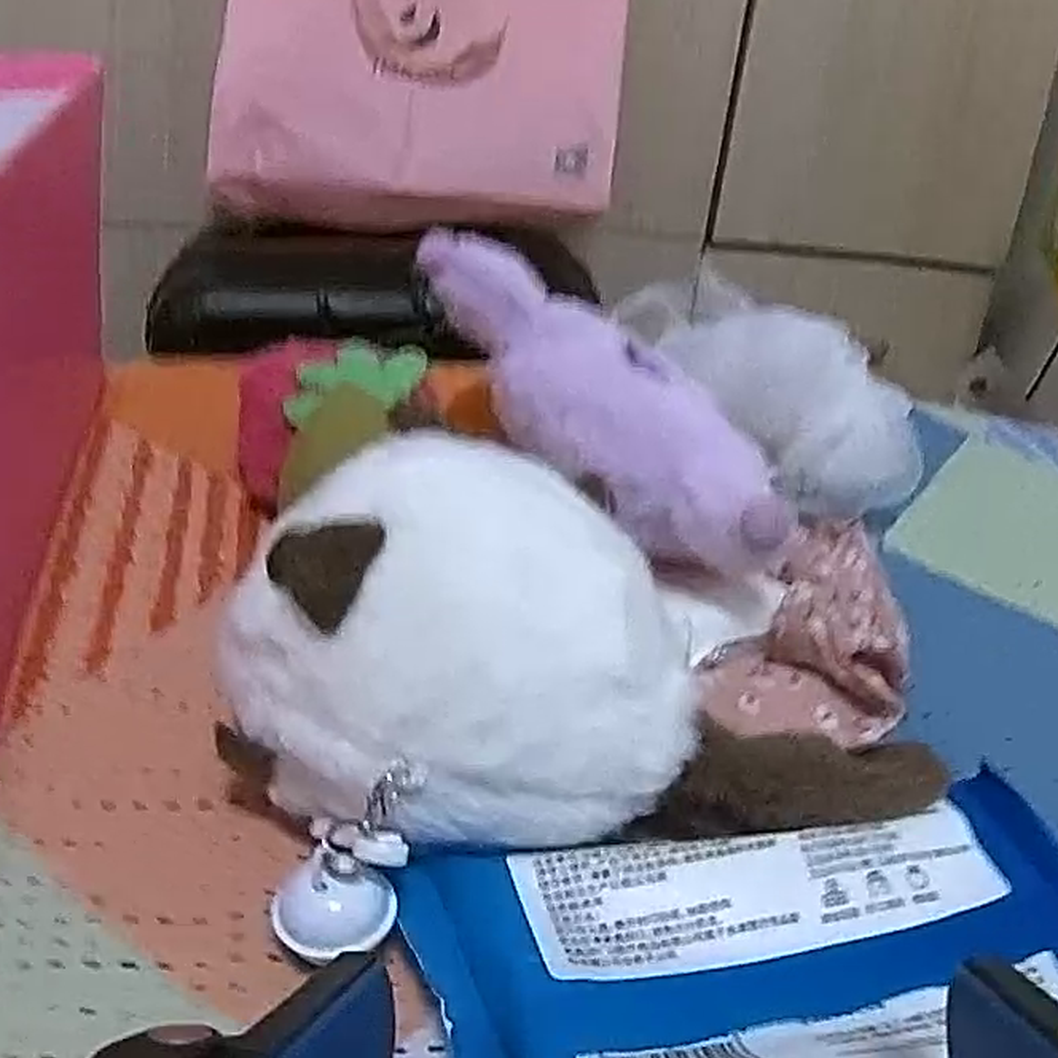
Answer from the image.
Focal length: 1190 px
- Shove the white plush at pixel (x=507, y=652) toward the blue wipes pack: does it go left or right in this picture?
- right
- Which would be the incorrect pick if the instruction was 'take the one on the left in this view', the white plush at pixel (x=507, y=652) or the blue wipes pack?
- the blue wipes pack
